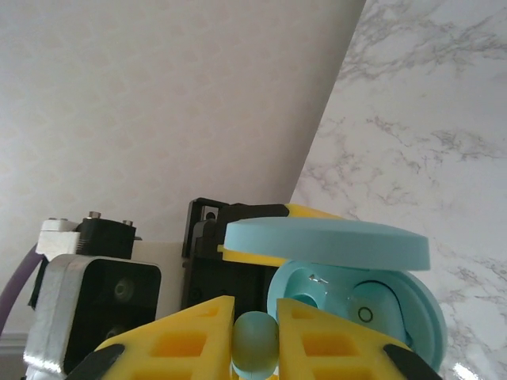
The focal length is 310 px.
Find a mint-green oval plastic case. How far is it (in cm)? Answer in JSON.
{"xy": [349, 265], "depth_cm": 6.7}
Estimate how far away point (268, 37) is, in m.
0.660
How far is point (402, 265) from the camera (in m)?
0.067
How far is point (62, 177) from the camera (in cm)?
58.1
